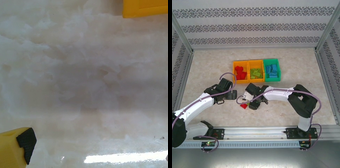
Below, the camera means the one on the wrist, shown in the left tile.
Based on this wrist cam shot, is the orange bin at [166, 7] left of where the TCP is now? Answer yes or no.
no
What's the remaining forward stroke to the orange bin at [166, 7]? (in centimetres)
9.7 cm along the approach axis.
